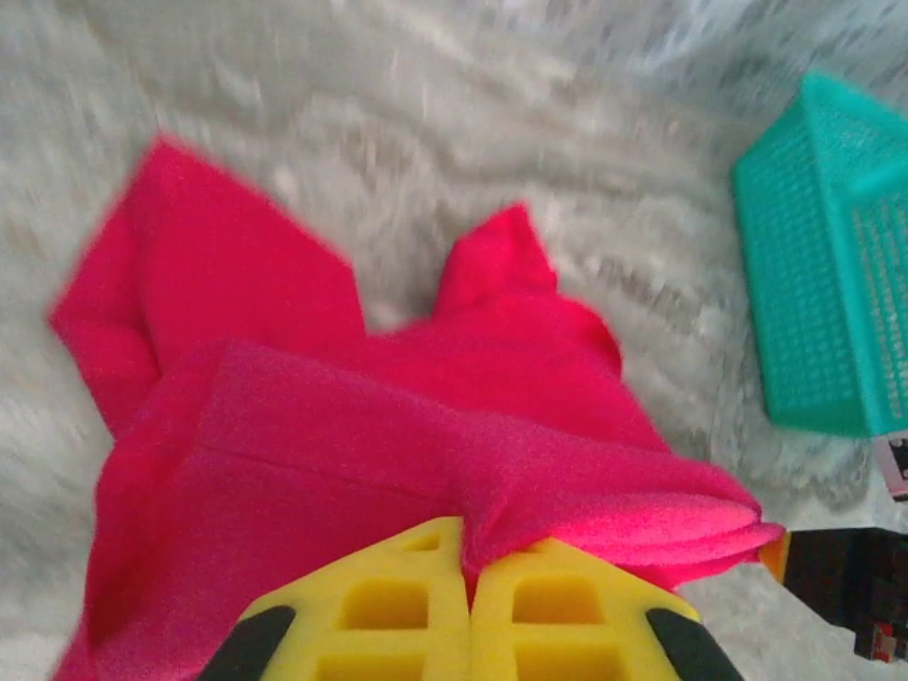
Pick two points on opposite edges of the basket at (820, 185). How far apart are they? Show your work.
Real size ≈ 31.9 cm
Opposite edges: (820, 75), (820, 432)
Size in pixels = 432 − 75 = 357 px
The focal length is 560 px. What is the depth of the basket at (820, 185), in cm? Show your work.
Distance = focal length × real size ÷ size in pixels = 560 × 31.9 ÷ 357 = 50.0 cm
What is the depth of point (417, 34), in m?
0.430
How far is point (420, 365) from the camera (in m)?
0.315
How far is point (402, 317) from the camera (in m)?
0.368
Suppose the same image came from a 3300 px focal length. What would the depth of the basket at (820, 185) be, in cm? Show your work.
Distance = focal length × real size ÷ size in pixels = 3300 × 31.9 ÷ 357 = 294.9 cm
